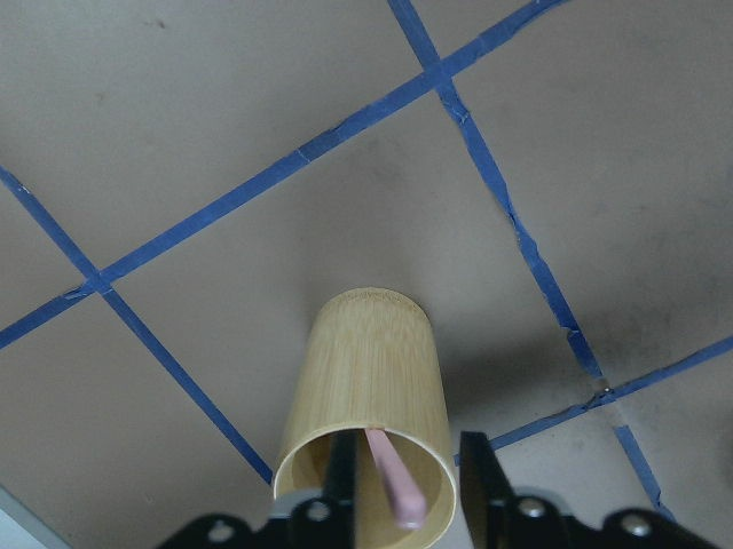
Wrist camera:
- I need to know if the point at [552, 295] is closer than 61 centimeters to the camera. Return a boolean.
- True
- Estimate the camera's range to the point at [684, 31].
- Approximately 26.2 centimeters
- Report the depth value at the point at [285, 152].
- Approximately 29.3 centimeters
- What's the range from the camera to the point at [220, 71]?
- Approximately 27.7 centimeters
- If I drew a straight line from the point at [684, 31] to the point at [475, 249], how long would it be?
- Approximately 15.1 centimeters
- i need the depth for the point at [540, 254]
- Approximately 31.2 centimeters
